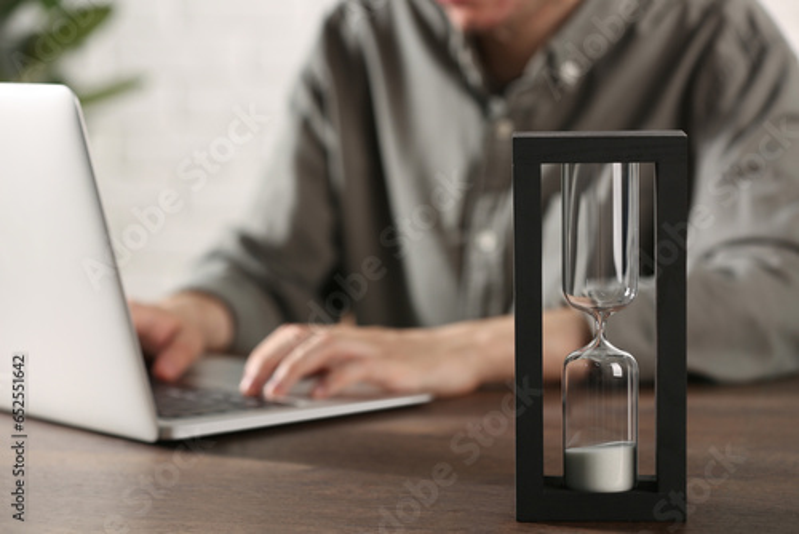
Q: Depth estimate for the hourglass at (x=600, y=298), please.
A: I'd say 72.3 cm.
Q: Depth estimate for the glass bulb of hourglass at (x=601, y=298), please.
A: I'd say 72.4 cm.
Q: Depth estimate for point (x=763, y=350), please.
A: I'd say 103.2 cm.
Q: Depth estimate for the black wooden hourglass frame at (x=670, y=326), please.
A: I'd say 72.3 cm.
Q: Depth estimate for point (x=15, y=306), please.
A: I'd say 83.3 cm.
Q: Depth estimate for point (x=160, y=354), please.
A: I'd say 105.3 cm.
